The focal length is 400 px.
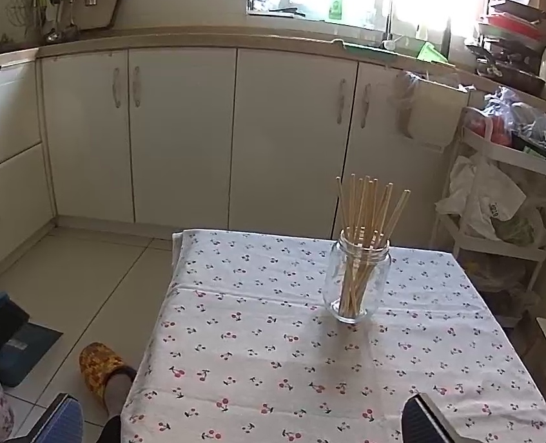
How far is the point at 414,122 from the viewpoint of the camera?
108.5 centimetres

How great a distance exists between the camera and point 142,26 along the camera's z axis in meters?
1.620

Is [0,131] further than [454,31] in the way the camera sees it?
No

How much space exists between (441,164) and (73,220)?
1.414 metres

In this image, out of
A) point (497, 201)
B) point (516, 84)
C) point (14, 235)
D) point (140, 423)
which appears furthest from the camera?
point (14, 235)

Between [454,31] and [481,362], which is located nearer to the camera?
[481,362]

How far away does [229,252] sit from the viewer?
2.186ft

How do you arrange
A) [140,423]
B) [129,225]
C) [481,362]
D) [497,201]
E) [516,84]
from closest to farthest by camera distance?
1. [140,423]
2. [481,362]
3. [497,201]
4. [516,84]
5. [129,225]

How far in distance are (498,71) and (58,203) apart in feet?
5.645

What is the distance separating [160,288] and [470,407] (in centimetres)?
104.7

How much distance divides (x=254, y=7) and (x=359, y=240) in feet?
4.812

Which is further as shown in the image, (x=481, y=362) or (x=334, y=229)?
(x=334, y=229)

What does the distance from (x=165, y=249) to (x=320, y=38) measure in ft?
3.559

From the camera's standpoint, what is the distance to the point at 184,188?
139.7 centimetres

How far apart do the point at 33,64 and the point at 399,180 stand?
4.443 feet

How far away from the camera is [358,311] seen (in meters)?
0.533

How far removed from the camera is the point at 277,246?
27.77 inches

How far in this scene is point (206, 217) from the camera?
1439 millimetres

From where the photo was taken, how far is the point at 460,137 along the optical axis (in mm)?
1104

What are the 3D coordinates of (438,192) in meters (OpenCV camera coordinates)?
(0.561, -0.112, 1.273)

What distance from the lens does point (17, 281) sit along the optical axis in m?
1.185

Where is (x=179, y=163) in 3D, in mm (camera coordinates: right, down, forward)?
(-321, -209, 1358)

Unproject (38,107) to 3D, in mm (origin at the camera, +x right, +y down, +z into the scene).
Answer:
(-867, -471, 1282)
